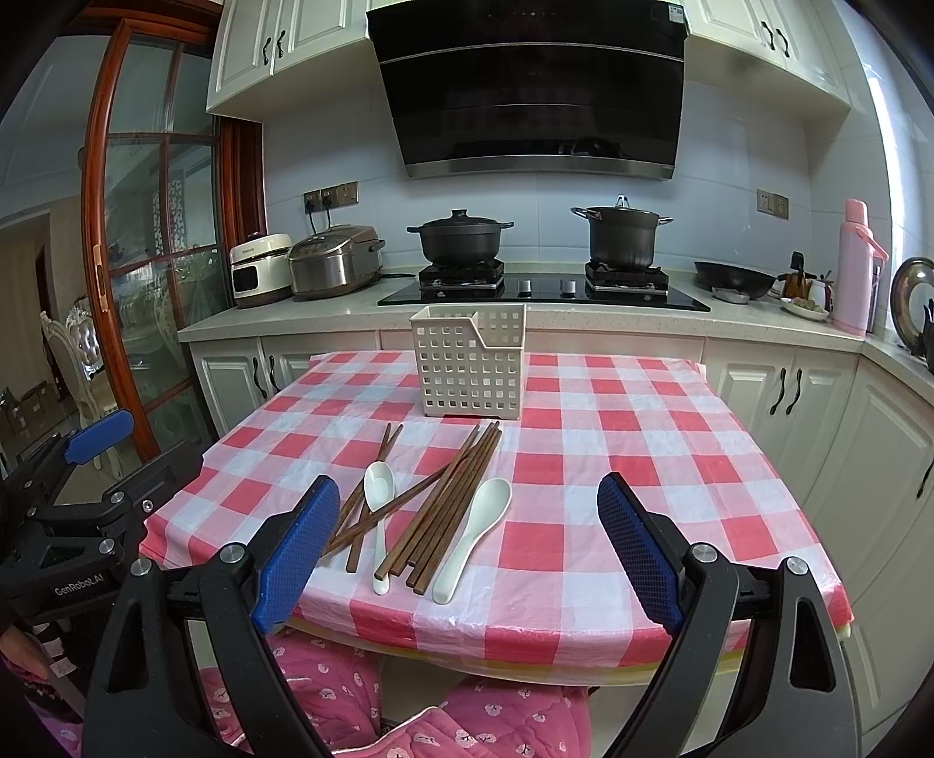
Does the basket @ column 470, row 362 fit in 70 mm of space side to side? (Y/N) N
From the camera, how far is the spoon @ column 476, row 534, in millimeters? 301 mm
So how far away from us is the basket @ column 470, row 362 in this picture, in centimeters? 47.1 cm
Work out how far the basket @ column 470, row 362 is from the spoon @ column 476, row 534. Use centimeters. 23.5 cm
